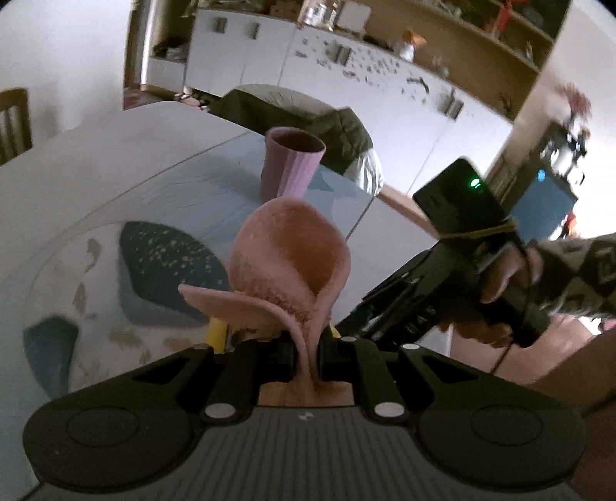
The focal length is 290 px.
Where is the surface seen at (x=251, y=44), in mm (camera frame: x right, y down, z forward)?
(-414, -1635, 1739)

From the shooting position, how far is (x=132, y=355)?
215 mm

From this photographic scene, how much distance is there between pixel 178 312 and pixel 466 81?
222.6 cm

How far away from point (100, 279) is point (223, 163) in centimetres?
28.3

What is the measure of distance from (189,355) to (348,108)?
2.456ft

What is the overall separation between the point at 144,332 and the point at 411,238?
0.42m

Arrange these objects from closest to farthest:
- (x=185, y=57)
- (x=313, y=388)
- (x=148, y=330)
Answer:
(x=313, y=388) < (x=148, y=330) < (x=185, y=57)

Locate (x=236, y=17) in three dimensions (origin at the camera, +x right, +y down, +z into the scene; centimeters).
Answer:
(-54.2, -188.8, 162.7)

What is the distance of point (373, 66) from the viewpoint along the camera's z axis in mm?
1548

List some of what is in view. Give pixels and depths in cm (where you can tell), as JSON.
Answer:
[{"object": "chair", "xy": [14, 123]}, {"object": "bottle", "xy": [216, 333]}, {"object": "fluffy pink cloth", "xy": [292, 262], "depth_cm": 13.2}, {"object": "ribbed pink cup", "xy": [291, 164], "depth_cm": 34.5}]

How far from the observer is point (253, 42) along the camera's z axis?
172.2 cm

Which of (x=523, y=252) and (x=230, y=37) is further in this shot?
(x=230, y=37)

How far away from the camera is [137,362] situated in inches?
8.37

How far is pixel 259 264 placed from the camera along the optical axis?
0.12 meters

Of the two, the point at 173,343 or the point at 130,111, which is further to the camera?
the point at 130,111

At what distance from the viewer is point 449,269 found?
0.532ft

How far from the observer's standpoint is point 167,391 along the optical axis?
6.2 cm

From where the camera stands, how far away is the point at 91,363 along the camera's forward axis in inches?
7.58
